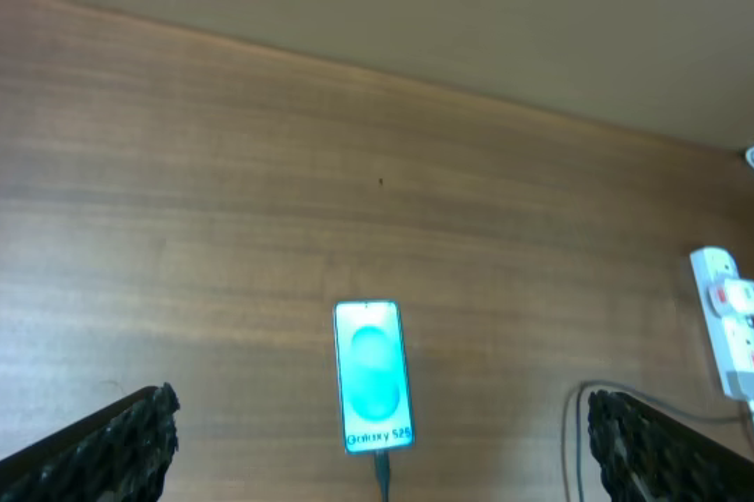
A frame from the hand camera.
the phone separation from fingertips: 37.2 centimetres
